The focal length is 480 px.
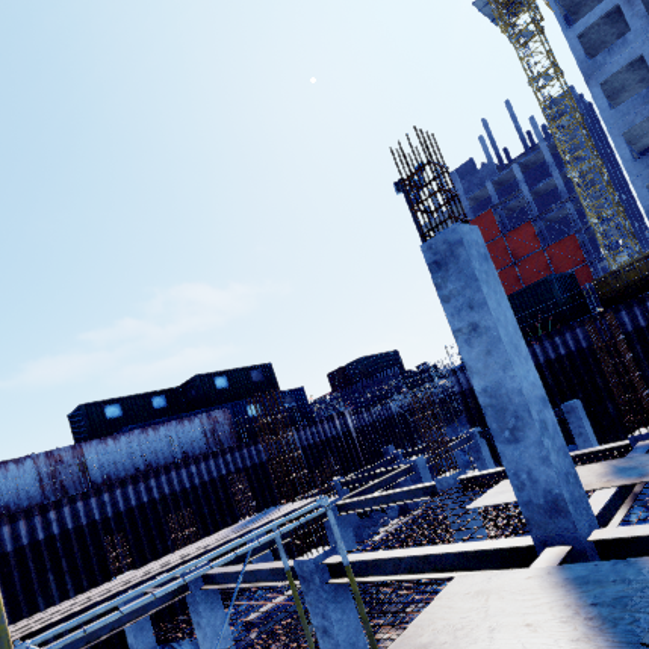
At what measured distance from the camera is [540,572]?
4.87m

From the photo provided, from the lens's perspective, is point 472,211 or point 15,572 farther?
point 472,211

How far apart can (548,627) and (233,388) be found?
2969cm

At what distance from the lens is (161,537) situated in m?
21.2

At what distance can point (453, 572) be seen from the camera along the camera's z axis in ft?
22.4

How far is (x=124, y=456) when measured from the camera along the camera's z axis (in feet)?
78.6

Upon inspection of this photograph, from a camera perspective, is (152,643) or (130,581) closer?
(130,581)

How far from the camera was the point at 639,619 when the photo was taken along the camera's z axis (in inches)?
135

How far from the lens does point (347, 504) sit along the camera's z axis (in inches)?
603

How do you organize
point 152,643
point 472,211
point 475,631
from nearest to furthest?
point 475,631 → point 152,643 → point 472,211

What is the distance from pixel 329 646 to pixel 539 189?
64.3 metres

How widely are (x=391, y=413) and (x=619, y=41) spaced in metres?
31.3

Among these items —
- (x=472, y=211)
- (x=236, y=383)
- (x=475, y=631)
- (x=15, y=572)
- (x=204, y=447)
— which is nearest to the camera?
(x=475, y=631)

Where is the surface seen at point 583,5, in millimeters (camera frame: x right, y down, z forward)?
(20735, -25261, 39128)

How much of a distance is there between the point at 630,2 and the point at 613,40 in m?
5.58

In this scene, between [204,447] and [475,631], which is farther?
[204,447]

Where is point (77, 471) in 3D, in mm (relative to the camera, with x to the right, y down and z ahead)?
(-11129, 6767, 22432)

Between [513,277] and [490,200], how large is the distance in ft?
46.3

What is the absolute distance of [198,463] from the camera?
23.6 m

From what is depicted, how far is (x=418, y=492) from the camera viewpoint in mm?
13271

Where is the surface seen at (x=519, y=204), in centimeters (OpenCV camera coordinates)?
(2650, -1589, 6491)

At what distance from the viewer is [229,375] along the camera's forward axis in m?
32.5

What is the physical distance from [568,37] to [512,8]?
17189mm
